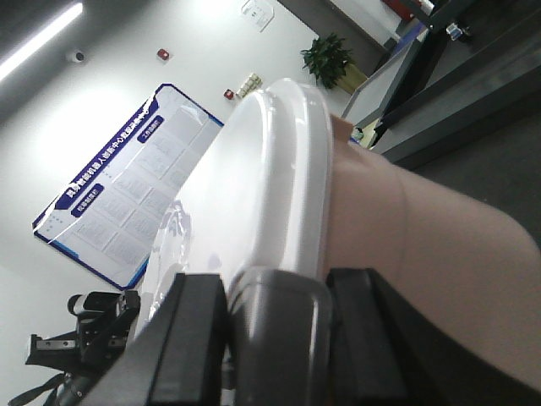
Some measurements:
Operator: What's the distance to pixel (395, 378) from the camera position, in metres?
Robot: around 0.073 metres
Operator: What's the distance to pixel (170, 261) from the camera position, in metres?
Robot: around 0.216 metres
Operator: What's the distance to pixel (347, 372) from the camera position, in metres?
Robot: around 0.078 metres
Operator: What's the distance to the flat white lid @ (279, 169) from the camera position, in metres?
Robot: around 0.138 metres
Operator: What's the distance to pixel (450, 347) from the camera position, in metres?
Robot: around 0.079 metres
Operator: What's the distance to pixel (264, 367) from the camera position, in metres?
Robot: around 0.095 metres
